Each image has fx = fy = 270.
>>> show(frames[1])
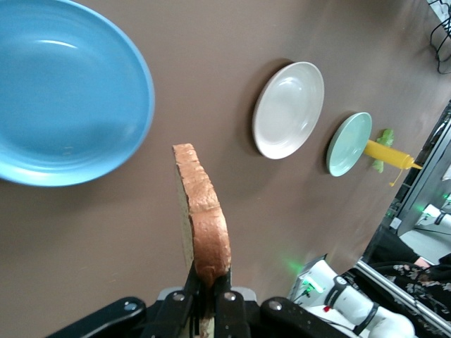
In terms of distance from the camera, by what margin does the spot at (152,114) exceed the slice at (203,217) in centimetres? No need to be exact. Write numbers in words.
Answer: Twenty-three centimetres.
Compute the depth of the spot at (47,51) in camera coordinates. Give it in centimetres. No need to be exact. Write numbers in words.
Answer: Twenty-eight centimetres.
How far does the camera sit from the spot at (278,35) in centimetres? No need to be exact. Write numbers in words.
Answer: Forty-seven centimetres.
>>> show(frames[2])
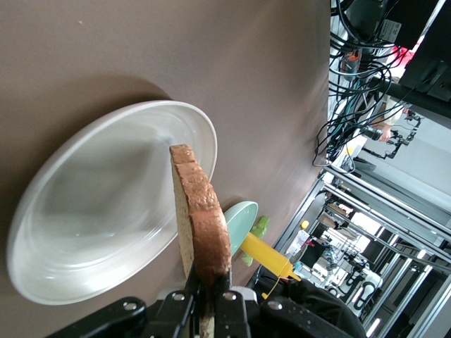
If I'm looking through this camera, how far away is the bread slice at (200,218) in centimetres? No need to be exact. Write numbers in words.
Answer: Fourteen centimetres.
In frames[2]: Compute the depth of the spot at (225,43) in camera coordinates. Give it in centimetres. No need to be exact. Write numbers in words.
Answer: Twenty-six centimetres.
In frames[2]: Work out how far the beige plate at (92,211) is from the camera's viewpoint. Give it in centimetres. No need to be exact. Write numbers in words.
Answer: Twenty-two centimetres.
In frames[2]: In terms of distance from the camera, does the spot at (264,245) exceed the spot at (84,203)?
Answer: Yes.
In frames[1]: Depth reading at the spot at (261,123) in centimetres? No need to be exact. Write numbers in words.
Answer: Fifty-two centimetres.
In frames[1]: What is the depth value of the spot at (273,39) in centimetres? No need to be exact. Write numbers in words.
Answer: Forty-six centimetres.
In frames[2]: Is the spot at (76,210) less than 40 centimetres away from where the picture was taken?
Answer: Yes.
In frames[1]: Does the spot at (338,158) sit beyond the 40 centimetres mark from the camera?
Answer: Yes.
